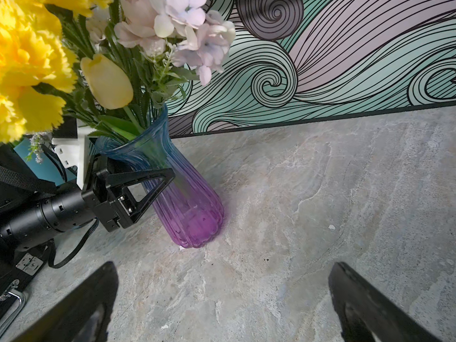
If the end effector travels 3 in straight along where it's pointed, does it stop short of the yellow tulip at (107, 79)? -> Yes
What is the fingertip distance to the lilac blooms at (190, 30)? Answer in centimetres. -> About 18.6 cm straight-line.
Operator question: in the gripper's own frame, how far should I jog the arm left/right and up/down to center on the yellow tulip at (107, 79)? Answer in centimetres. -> It's 10.0 cm to the left and 5.8 cm up.
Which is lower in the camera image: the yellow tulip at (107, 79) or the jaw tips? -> In the camera image, the jaw tips appear lower than the yellow tulip at (107, 79).
